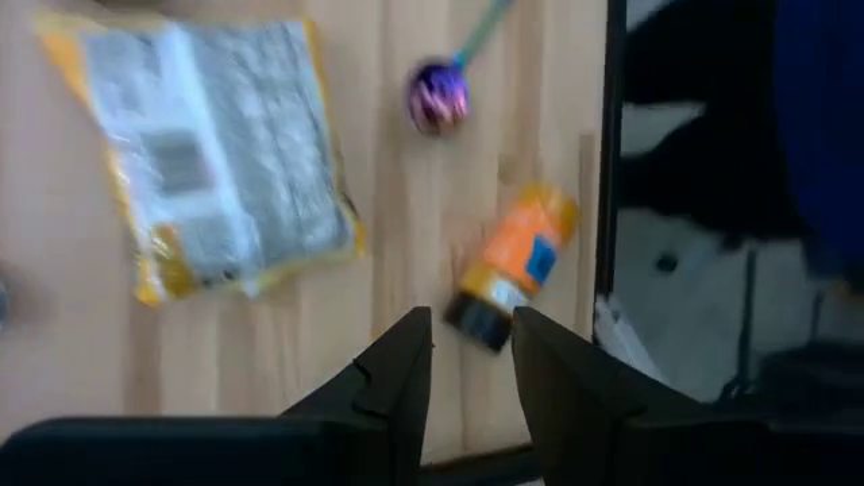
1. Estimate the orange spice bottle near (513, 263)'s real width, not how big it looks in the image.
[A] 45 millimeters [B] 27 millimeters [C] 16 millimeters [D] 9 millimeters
A
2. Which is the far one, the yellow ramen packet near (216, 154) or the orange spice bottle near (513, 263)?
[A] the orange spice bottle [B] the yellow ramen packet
A
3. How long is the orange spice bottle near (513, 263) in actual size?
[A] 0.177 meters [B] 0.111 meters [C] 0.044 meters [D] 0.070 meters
B
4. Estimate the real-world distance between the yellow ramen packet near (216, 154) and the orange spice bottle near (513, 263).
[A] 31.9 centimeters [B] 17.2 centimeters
B
